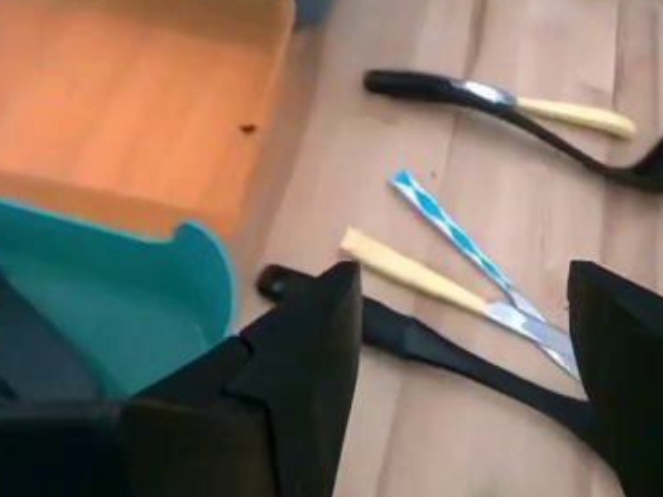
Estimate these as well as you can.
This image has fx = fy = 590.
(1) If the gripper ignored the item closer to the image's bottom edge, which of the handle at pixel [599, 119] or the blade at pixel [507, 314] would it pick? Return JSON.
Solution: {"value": "the handle"}
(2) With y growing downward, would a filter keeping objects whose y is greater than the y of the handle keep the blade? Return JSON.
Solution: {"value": "yes"}
